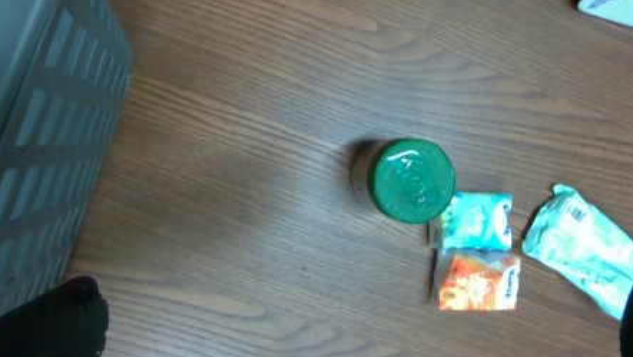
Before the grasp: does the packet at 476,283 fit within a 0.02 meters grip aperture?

no

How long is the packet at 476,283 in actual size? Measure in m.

0.073

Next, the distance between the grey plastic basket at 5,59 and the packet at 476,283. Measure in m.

0.384

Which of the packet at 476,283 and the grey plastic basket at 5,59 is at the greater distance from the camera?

packet

